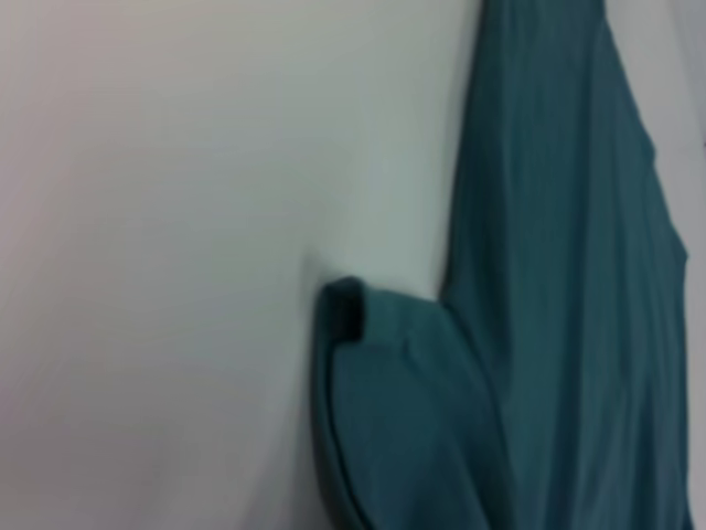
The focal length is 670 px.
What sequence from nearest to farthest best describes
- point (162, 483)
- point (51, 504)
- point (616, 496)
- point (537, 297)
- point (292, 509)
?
point (51, 504) < point (162, 483) < point (292, 509) < point (537, 297) < point (616, 496)

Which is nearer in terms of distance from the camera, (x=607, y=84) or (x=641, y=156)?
(x=607, y=84)

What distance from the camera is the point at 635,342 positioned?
0.52 m

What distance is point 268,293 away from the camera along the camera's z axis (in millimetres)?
180

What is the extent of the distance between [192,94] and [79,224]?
0.158 ft

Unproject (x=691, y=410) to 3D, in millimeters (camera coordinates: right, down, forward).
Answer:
(362, 148, 713)

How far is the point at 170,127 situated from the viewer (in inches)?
6.26

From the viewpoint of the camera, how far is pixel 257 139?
0.18m

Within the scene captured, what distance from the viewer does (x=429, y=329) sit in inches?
9.79

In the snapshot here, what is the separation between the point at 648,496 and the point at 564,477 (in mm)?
162

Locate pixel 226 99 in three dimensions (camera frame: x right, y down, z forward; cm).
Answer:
(-3.1, -4.4, 17.6)

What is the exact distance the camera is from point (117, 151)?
0.15m

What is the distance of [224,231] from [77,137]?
1.69 inches

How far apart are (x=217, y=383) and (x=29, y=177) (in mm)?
62

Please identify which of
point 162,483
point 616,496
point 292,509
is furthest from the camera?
point 616,496

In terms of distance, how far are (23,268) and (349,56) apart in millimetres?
139

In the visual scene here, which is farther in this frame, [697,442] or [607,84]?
[697,442]

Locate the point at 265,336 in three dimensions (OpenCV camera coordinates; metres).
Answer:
(-0.021, 0.018, 0.176)

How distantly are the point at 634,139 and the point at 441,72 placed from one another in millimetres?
419

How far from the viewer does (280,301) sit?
18.3cm

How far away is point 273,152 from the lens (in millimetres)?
189

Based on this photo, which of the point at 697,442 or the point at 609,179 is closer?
the point at 609,179

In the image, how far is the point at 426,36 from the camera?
28.2cm
